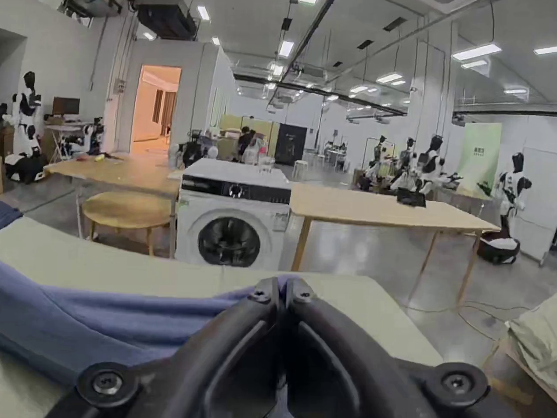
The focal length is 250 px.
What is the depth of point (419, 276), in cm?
216.5
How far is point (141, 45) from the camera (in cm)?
520.0
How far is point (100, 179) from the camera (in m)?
1.179
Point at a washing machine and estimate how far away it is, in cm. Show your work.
Pixel: (233, 211)
Edge pixels: (178, 208), (287, 222)
Span in pixels = √((287 - 178)² + (222 - 208)²) = 110 px
Physical span ≈ 58.3 cm
Depth = focal length · physical span / span in pixels = 250 · 58.3 / 110 = 132.5 cm
